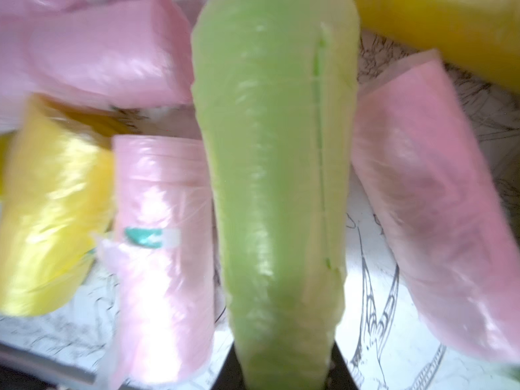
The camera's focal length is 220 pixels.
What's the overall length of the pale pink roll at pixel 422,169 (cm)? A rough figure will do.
Around 13 cm long.
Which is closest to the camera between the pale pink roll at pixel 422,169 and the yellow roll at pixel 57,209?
The pale pink roll sits closer.
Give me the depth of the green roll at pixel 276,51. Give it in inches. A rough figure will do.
The depth is 2 in.
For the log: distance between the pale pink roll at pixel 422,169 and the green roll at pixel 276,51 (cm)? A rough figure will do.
Approximately 8 cm.
